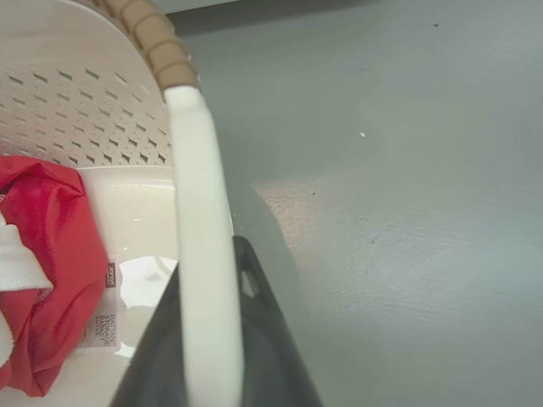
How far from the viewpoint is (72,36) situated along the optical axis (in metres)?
0.147

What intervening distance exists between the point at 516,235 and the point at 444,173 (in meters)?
0.064

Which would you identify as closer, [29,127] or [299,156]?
[29,127]

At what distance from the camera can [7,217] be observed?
8.51 inches

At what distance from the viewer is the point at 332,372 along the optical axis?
0.907 feet

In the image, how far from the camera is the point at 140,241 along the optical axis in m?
0.248

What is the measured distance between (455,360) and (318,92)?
22.0 centimetres

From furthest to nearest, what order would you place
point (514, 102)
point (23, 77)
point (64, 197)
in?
point (514, 102) → point (64, 197) → point (23, 77)

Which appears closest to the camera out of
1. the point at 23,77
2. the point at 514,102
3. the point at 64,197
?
the point at 23,77

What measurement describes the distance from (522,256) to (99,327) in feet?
0.960

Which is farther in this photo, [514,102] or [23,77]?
[514,102]

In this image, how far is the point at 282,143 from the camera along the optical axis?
1.022 ft

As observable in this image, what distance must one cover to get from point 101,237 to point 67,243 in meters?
0.025

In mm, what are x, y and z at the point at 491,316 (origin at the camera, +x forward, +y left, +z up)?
(273, -150, -78)

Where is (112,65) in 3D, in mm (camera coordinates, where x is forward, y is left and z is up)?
(159, 66, 57)

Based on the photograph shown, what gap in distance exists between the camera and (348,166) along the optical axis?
0.303 m

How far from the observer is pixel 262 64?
0.325 meters

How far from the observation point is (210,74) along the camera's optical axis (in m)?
0.327

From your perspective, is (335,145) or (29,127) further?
(335,145)

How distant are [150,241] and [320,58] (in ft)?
0.639

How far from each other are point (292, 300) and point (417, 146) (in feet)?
0.480

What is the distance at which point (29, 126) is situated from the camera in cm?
20.7

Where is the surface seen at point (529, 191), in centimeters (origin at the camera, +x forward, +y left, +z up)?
(28.6, -17.8, 0.8)
